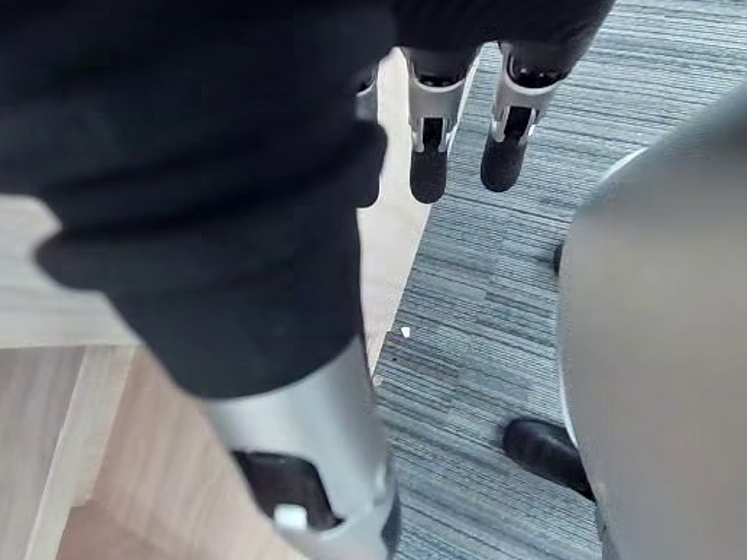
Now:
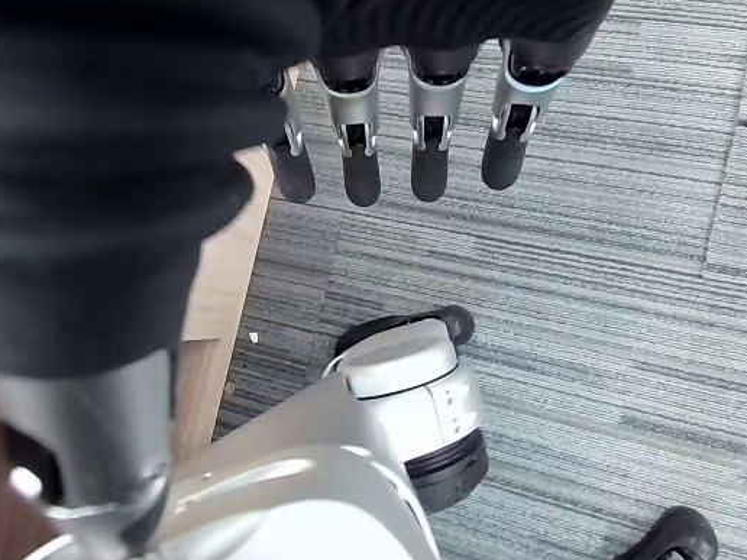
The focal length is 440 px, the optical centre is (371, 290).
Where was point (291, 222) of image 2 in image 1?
[454, 218]
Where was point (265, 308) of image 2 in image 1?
[419, 304]
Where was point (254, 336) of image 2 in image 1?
[406, 331]
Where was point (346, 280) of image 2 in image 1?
[510, 282]
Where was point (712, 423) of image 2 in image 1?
out of view
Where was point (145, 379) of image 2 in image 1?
on the gripper
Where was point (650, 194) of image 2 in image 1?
out of view
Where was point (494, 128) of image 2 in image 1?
on the gripper
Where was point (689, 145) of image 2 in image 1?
out of view
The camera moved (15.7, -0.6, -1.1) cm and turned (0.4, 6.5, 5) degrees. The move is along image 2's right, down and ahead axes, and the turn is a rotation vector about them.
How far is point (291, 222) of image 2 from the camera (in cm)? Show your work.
Same point in image 1: (454, 218)
Lens distortion: small
Without the rotation = (454, 218) rotated by (-0.4, -6.5, -5) degrees = (397, 217)
Shift in x = 397 - 291 = 106 px
Pixels from centre = 397 - 371 = 26 px
Depth = (focal length * move right - pixels from centre * move ahead) / shift = (440 * 15.7 - 26 * (-1.1)) / 106 = (6908 - (-28.6)) / 106 = 6936.6 / 106 = 65.4 cm
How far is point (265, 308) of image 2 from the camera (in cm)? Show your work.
Same point in image 1: (419, 304)
Lens distortion: small
Without the rotation = (419, 304) rotated by (-0.4, -6.5, -5) degrees = (370, 305)
Shift in x = 370 - 265 = 105 px
Pixels from centre = 370 - 371 = -1 px
Depth = (focal length * move right - pixels from centre * move ahead) / shift = (440 * 15.7 - (-1) * (-1.1)) / 105 = (6908 - 1.1) / 105 = 6906.9 / 105 = 65.8 cm
